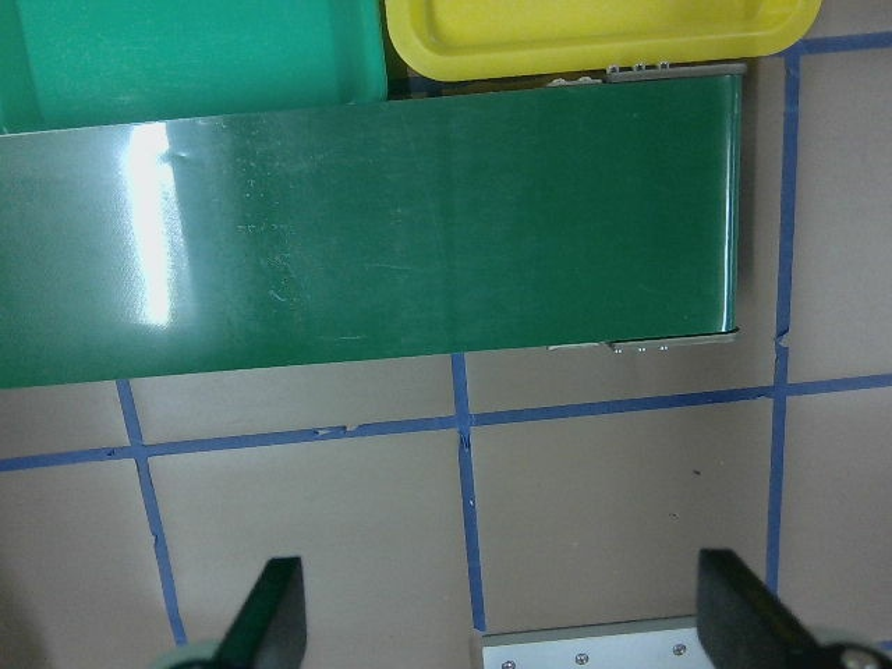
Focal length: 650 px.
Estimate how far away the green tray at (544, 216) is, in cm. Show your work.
Real size ≈ 14.7 cm
Opposite edges: (360, 105), (379, 356)
Apparent size = √((379 − 360)² + (356 − 105)²) = 252 px
Depth = focal length × real size ÷ apparent size = 650 × 14.7 ÷ 252 = 37.9 cm
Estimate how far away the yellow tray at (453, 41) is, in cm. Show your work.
Real size ≈ 24.7 cm
Opposite edges: (392, 40), (796, 40)
Apparent size = 796 − 392 = 404 px
Depth = focal length × real size ÷ apparent size = 650 × 24.7 ÷ 404 = 39.7 cm
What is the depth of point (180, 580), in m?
0.519
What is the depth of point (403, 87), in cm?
42.5
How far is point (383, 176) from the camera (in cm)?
37.2
